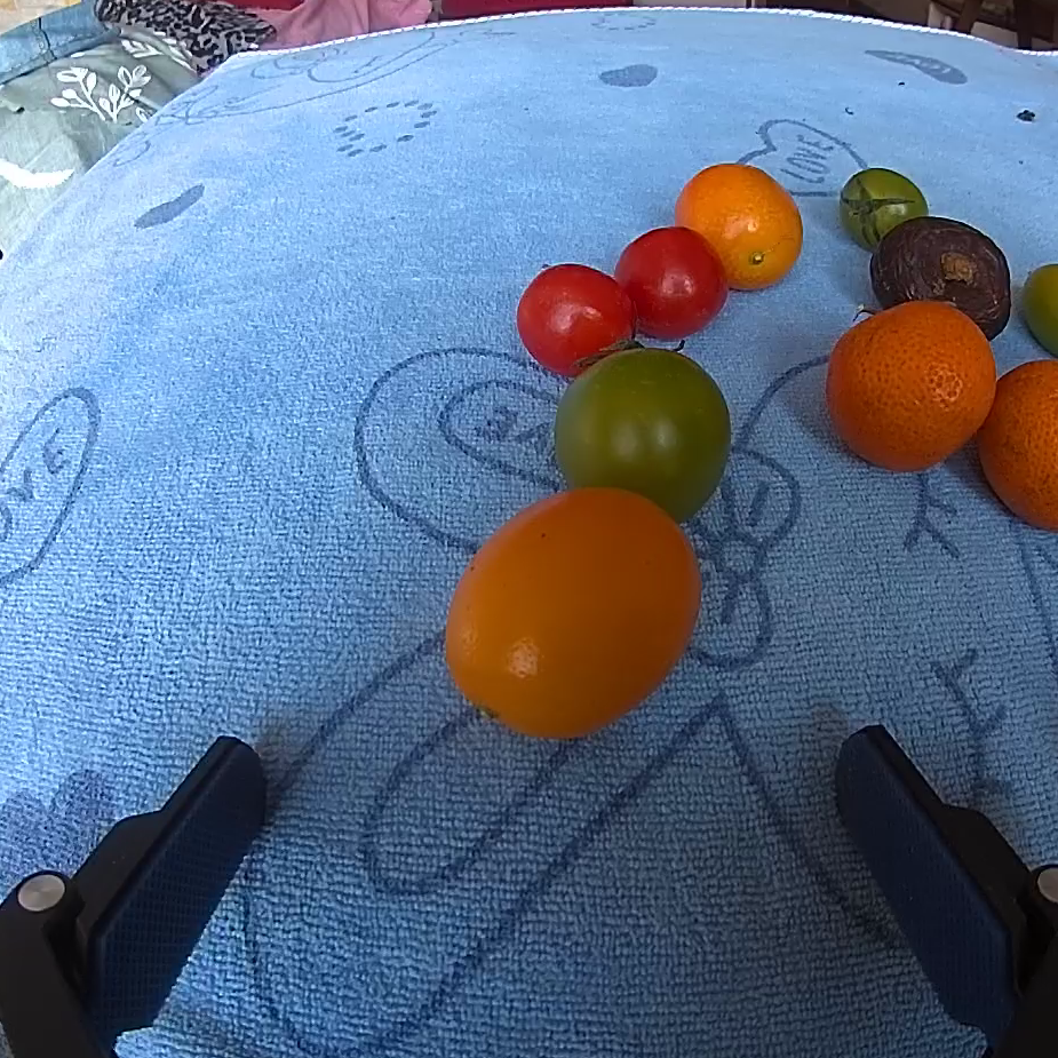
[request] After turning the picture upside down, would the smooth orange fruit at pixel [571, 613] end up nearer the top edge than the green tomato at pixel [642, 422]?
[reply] Yes.
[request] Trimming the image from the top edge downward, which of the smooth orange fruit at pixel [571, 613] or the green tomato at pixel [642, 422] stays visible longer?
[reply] The smooth orange fruit.
